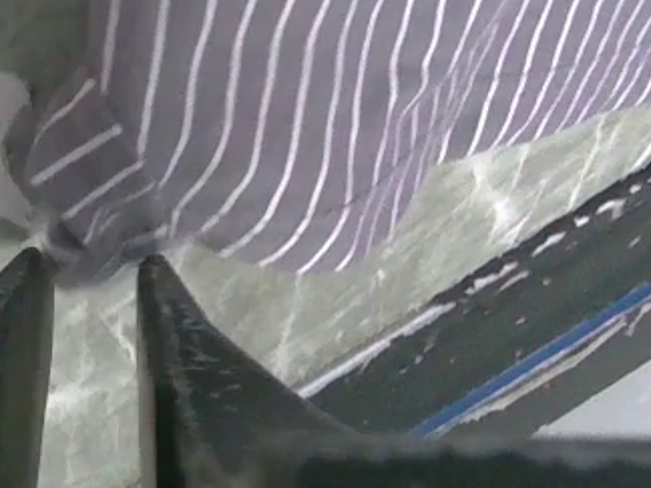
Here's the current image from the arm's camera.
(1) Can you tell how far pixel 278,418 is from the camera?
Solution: Roughly 0.082 m.
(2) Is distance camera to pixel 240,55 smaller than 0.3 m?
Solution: Yes.
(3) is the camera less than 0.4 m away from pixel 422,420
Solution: Yes.
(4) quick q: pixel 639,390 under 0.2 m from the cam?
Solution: No.
